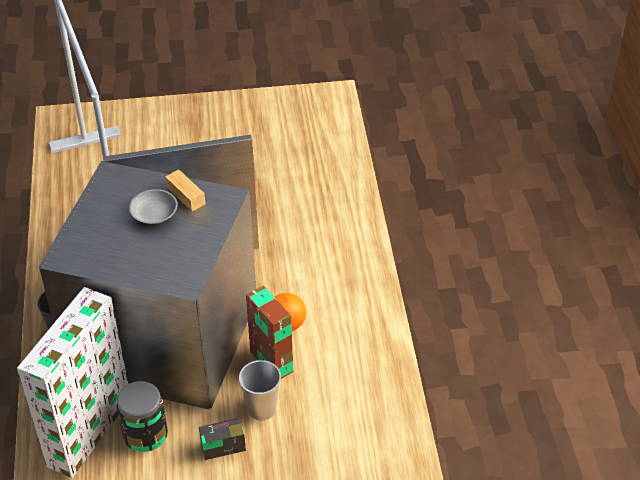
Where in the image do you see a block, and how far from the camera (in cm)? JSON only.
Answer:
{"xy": [185, 190], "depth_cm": 220.3}

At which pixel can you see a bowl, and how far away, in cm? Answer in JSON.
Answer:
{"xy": [153, 206], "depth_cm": 220.9}

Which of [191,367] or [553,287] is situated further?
[553,287]

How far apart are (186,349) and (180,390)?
0.131m

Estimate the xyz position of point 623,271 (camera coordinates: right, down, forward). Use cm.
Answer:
(89.5, 9.3, 361.9)

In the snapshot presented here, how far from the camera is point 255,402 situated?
2212 mm

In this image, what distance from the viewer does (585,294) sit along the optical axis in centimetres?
355.8

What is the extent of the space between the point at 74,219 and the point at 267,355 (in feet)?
1.435

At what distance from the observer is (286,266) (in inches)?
99.55

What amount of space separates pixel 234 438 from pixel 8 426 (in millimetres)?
1276

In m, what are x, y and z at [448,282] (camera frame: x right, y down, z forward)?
(0.377, 0.125, 3.594)

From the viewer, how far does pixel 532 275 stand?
3611 mm

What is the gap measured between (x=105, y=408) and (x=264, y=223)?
0.591m

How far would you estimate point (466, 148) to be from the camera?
399.6 cm

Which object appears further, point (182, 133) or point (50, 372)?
point (182, 133)

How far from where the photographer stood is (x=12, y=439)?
322.6cm

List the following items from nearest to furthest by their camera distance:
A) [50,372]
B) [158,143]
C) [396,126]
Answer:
[50,372]
[158,143]
[396,126]

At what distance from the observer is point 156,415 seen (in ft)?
7.080

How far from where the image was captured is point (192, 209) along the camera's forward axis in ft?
7.227
